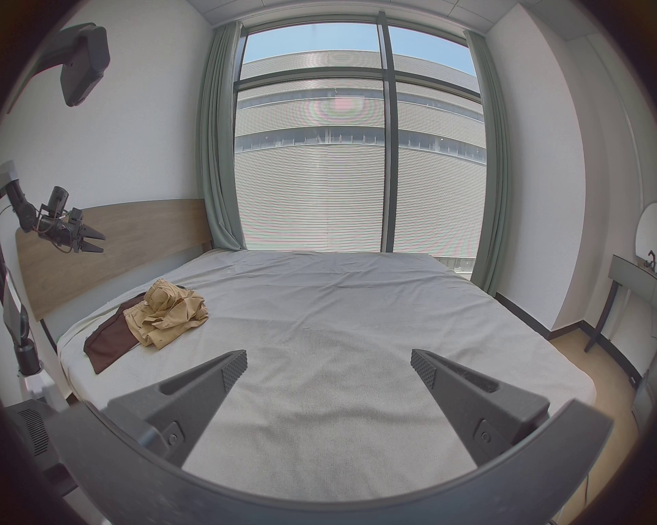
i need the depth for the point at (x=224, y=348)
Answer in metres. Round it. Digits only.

0.43

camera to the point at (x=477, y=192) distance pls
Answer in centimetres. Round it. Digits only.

127

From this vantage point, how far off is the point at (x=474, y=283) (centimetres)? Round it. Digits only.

139

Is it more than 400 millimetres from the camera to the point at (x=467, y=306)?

yes

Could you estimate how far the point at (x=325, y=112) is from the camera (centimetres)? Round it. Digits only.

126

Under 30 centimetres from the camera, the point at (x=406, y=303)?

no

